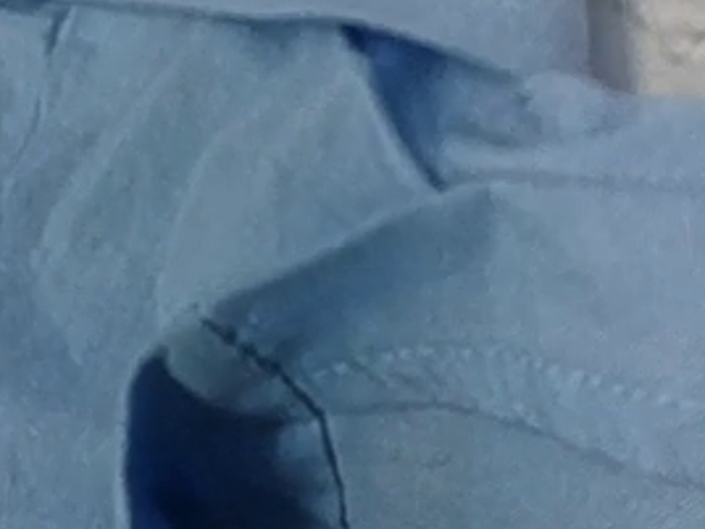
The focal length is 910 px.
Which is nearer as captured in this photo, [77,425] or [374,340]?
[374,340]

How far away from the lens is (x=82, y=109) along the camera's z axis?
0.147 meters

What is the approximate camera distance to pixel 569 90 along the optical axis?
0.303 ft

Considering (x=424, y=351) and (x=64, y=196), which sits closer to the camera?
(x=424, y=351)

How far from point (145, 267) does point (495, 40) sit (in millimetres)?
61

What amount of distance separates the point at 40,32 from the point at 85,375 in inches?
2.73

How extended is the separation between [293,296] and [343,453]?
0.064 feet

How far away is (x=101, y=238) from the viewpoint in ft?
0.444

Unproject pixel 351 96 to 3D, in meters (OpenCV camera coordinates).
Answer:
(0.000, -0.020, 0.106)

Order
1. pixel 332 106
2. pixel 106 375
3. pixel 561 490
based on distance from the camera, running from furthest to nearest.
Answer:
1. pixel 106 375
2. pixel 332 106
3. pixel 561 490

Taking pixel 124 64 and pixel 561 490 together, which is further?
pixel 124 64

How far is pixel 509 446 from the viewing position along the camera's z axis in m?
0.092

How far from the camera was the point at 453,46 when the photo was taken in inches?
3.88

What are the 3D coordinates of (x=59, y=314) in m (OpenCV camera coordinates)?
(-0.046, 0.008, 0.138)

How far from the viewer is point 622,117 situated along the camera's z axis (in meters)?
0.088

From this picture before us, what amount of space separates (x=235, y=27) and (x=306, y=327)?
0.048 m

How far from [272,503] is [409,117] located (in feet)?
0.160

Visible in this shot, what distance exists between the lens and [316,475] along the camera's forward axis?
4.19 inches

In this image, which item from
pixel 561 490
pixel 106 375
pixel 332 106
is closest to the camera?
pixel 561 490

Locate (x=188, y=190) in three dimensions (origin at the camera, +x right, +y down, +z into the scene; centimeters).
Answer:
(-2.3, -1.0, 12.6)

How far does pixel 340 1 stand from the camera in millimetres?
109

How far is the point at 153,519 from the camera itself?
0.109 meters

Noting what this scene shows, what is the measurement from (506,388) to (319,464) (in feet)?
0.086
